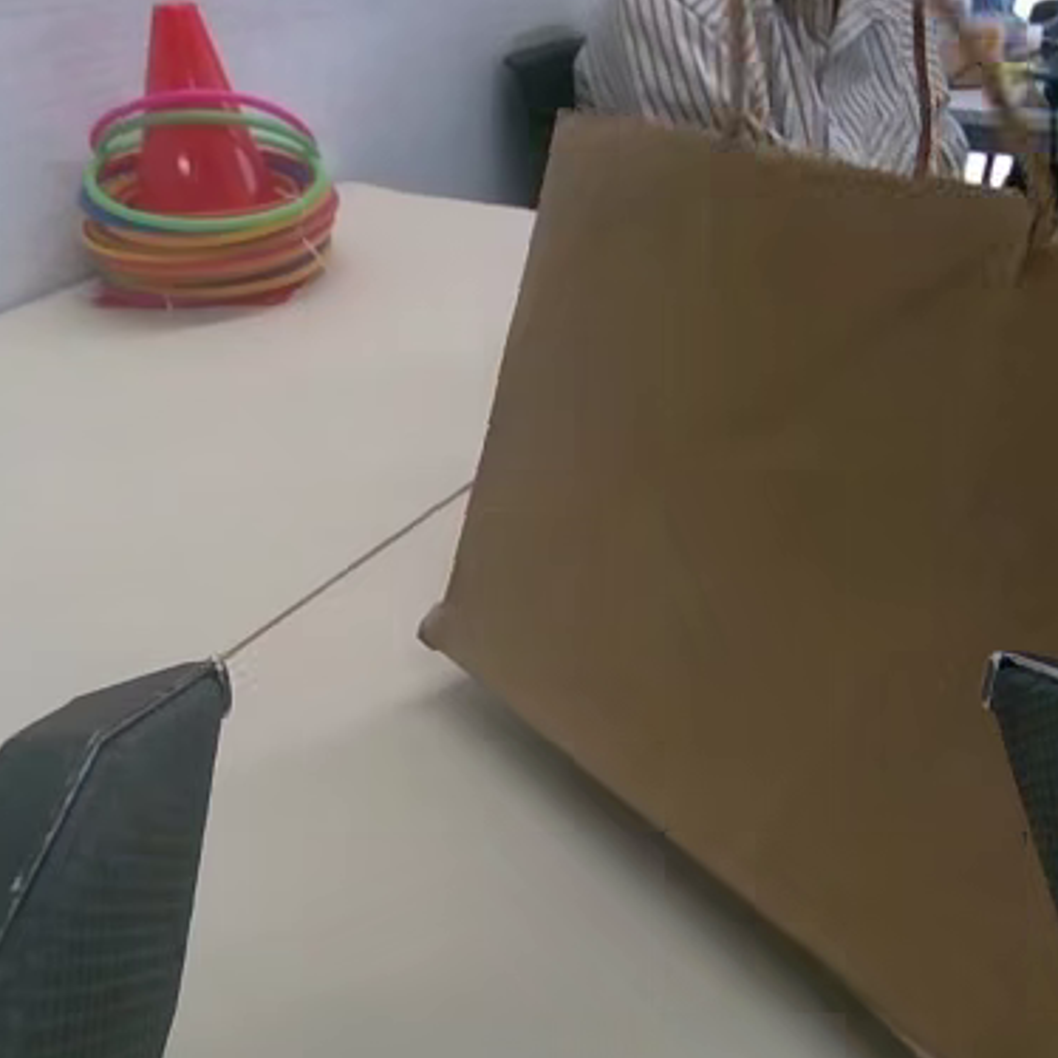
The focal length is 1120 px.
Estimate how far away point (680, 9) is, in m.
0.999
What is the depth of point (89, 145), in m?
0.744
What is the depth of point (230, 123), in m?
0.685
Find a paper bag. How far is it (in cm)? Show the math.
Pixel: (844, 434)
Edge pixels: (803, 945), (1006, 194)
Apparent size = sqrt((1006 - 803)^2 + (945 - 194)^2) = 778 px
True size ≈ 15.4 cm
Distance from the camera = focal length * true size / apparent size = 1120 * 15.4 / 778 = 22.2 cm
